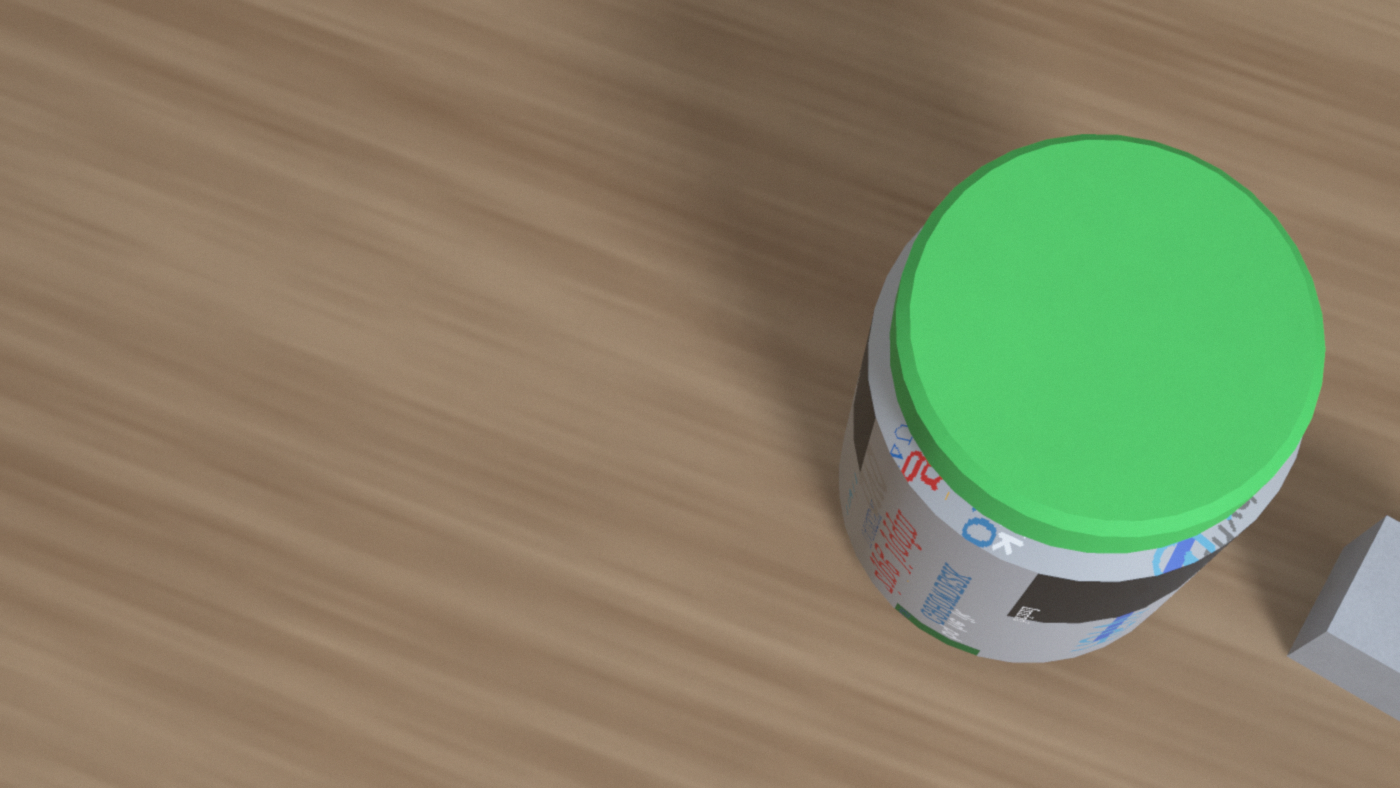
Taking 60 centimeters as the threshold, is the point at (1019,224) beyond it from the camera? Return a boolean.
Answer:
False
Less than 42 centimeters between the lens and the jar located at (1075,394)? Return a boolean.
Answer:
True
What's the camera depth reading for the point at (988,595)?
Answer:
~33.4 centimeters.
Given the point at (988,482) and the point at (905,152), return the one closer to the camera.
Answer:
The point at (988,482).
